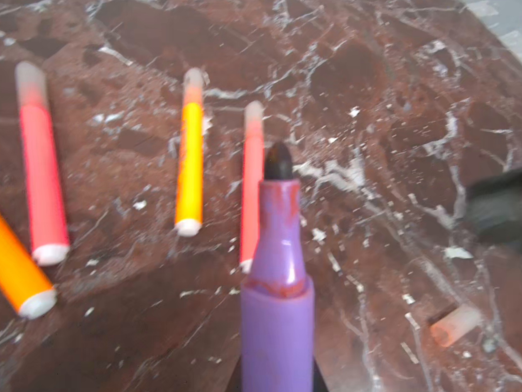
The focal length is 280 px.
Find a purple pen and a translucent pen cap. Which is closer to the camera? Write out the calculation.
Purple pen: pixel (278, 285), depth ≈ 5.2 cm
Translucent pen cap: pixel (29, 77), depth ≈ 18.7 cm
Compare the depths: 5.2 < 18.7
Closer: purple pen
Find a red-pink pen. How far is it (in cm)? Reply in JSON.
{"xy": [46, 205], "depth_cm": 15.6}
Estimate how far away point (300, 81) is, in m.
0.284
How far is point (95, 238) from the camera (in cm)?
16.8
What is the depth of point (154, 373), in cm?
14.9
